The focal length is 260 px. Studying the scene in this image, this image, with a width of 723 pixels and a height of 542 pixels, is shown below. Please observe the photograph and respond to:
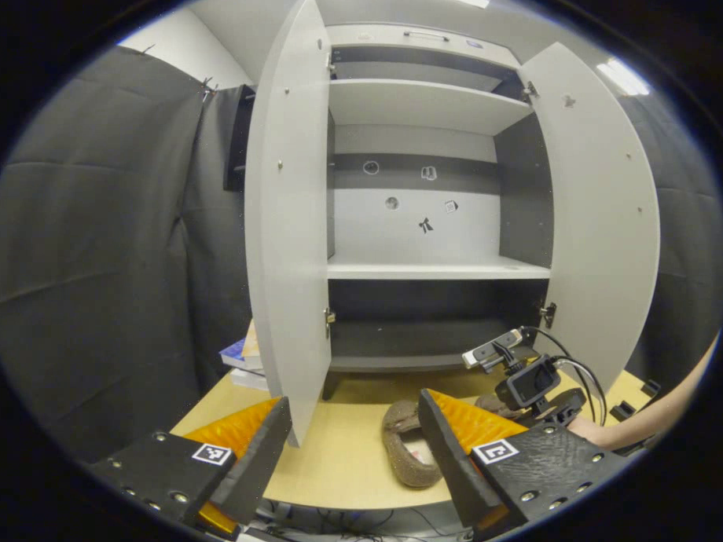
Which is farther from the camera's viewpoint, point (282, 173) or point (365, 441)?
point (365, 441)

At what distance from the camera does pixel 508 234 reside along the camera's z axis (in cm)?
60.2

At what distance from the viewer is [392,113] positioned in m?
0.52

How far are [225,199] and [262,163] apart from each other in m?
0.92

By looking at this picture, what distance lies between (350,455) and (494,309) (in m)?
0.62

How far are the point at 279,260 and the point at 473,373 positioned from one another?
24.74 inches

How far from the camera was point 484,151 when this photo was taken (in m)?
0.60

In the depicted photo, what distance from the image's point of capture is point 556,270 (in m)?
0.41

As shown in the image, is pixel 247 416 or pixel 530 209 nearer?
pixel 247 416

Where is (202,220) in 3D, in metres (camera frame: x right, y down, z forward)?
(-0.666, -0.245, 0.886)

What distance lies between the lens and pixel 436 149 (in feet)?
1.97

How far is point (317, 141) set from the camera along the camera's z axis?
334 millimetres

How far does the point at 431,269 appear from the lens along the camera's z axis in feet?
1.47

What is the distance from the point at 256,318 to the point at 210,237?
906 mm

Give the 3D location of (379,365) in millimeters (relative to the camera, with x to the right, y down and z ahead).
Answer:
(41, 226, 494)

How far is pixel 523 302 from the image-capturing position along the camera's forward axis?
0.55m

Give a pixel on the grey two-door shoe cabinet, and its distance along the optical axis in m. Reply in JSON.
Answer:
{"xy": [425, 104], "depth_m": 0.456}
